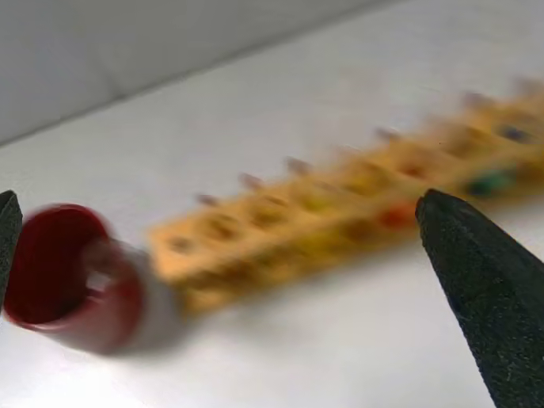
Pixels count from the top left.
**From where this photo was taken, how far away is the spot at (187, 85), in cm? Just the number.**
46.3

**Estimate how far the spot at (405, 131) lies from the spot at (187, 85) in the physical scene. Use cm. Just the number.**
19.0

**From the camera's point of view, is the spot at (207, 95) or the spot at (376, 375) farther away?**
spot at (207, 95)

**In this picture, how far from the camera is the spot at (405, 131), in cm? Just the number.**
42.0

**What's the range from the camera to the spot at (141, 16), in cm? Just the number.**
39.4

